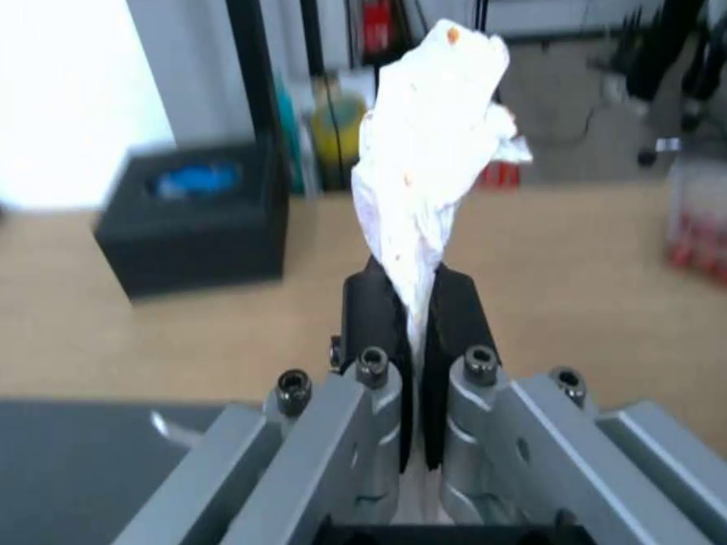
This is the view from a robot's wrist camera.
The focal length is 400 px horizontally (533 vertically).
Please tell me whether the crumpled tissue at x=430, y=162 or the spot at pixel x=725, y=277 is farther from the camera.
The spot at pixel x=725, y=277
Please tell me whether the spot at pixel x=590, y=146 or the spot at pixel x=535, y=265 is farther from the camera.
The spot at pixel x=590, y=146
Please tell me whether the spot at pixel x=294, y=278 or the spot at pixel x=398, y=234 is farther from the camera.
The spot at pixel x=294, y=278
